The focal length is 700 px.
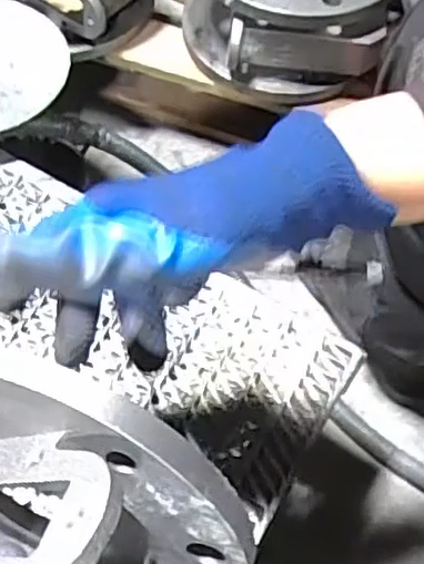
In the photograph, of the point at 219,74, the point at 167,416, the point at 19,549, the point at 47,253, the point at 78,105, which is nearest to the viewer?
the point at 47,253

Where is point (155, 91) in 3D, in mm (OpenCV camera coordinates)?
(-71, -242, 879)

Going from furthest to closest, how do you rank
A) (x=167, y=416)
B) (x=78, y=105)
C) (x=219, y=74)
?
(x=78, y=105), (x=219, y=74), (x=167, y=416)

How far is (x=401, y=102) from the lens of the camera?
0.298 metres

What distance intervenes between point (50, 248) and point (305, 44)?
20.24 inches

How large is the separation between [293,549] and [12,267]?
502mm

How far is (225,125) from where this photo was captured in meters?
0.883

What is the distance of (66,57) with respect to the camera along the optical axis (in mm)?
609

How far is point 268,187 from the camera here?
0.286 meters

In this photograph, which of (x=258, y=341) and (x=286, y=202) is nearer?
(x=286, y=202)

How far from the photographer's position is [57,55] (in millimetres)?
607

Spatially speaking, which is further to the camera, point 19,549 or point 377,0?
point 377,0

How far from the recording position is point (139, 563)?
27.4cm

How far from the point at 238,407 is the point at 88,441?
241 mm

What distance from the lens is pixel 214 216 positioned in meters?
0.281

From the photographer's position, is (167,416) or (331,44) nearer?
(167,416)

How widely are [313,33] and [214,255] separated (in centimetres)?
48.0

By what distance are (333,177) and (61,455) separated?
0.155 meters

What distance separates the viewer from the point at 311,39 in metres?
0.697

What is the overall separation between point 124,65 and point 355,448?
19.11 inches

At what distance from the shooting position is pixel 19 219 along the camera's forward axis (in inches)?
22.60

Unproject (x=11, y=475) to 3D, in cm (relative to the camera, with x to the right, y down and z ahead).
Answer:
(-8.3, 8.1, 28.7)

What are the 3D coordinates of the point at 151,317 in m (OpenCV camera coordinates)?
(-0.030, 0.017, 0.345)
